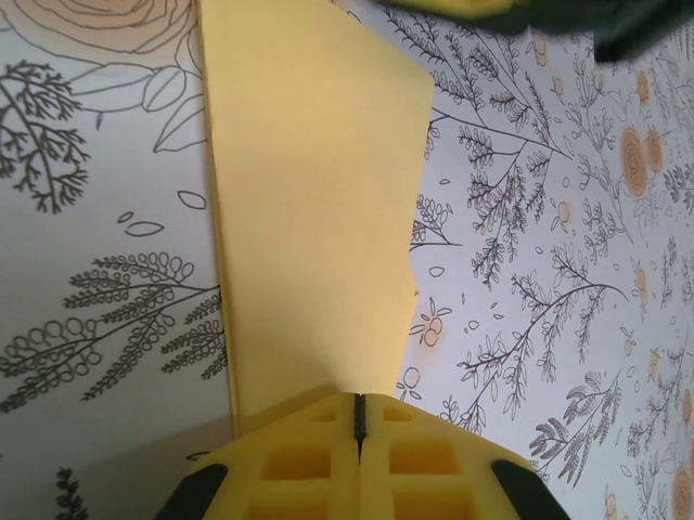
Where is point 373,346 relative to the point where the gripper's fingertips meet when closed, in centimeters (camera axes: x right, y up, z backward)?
(0.4, 1.4, -0.9)

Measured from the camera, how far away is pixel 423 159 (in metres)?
0.12

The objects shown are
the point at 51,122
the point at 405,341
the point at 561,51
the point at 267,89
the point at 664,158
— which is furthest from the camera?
the point at 664,158

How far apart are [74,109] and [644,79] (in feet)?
1.00

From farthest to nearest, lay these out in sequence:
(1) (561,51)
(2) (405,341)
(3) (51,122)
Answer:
(1) (561,51) → (2) (405,341) → (3) (51,122)

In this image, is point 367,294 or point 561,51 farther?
point 561,51

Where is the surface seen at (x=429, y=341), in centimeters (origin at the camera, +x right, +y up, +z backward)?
(2.2, -2.3, -11.8)

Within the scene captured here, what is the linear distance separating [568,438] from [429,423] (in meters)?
0.12

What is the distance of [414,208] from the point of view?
0.12m

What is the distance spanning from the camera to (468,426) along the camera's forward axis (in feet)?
0.42

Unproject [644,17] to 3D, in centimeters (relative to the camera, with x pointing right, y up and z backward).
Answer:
(7.1, 5.9, -10.1)

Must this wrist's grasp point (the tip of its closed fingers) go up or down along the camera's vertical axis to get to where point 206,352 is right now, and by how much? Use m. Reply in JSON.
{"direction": "up", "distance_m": 0.017}

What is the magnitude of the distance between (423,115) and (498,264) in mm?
56

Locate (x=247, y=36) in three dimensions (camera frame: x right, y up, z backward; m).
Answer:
(-0.021, 0.046, -0.086)

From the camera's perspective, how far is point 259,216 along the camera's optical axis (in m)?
0.09

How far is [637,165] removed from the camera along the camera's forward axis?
237 millimetres

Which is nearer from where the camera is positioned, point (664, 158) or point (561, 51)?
point (561, 51)

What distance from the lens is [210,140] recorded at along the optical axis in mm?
81

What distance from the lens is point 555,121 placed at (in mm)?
176

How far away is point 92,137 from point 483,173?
11.2 cm

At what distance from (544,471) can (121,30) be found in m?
0.18

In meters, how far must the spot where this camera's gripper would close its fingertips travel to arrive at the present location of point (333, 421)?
0.02

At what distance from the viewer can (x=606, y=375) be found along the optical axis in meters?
0.19

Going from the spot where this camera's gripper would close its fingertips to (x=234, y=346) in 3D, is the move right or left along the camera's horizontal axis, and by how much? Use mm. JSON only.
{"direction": "left", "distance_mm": 24}

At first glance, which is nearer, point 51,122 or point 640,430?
point 51,122

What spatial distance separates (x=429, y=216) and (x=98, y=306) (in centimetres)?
8.6

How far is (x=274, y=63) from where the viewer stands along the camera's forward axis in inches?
3.49
